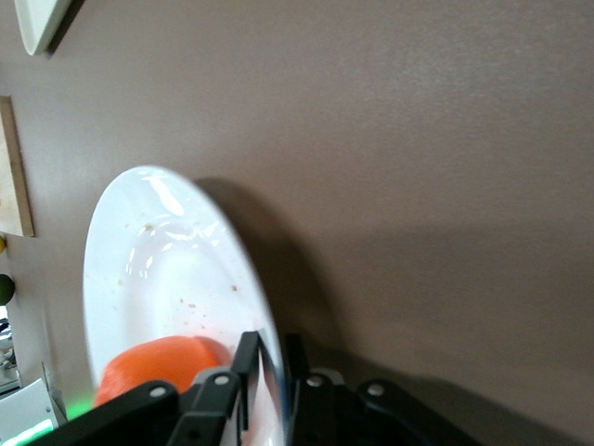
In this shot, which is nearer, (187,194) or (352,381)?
(352,381)

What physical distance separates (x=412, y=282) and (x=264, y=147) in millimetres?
92

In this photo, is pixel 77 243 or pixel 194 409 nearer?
pixel 194 409

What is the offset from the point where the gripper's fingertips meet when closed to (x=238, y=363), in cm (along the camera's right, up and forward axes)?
(-1.1, 0.9, -3.2)

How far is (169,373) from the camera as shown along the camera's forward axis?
0.575ft

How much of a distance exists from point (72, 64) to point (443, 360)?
0.409 meters

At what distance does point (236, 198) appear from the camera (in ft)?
0.633

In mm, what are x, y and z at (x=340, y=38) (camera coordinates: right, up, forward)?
(15, 69, 133)

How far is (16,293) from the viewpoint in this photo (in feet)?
3.148

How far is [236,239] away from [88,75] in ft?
0.809

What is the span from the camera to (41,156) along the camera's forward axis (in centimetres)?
49.9

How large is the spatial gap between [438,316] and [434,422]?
0.035m

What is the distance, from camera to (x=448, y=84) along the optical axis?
0.357 ft

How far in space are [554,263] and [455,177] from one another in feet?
0.117

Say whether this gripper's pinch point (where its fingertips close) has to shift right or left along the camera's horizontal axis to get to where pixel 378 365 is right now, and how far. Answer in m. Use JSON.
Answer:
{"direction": "right", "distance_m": 0.042}

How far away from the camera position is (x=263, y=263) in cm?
18.4

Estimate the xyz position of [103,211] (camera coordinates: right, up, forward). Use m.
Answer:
(-0.127, 0.008, 0.231)

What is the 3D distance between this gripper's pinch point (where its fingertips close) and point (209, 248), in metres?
0.070

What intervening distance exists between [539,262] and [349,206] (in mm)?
66

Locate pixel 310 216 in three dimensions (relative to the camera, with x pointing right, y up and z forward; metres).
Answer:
(0.005, 0.004, 0.157)

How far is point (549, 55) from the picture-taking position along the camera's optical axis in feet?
0.297

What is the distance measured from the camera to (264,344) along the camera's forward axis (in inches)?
5.99

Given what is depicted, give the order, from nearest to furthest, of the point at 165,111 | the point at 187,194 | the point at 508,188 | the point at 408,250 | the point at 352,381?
the point at 508,188 < the point at 408,250 < the point at 352,381 < the point at 187,194 < the point at 165,111

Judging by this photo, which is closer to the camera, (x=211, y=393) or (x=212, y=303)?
(x=211, y=393)

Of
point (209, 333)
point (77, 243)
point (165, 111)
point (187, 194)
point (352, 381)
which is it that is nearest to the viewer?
point (352, 381)

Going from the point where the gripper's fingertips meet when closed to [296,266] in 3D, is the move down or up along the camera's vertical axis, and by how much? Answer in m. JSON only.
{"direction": "up", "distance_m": 0.040}

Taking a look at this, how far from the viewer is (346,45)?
0.432ft
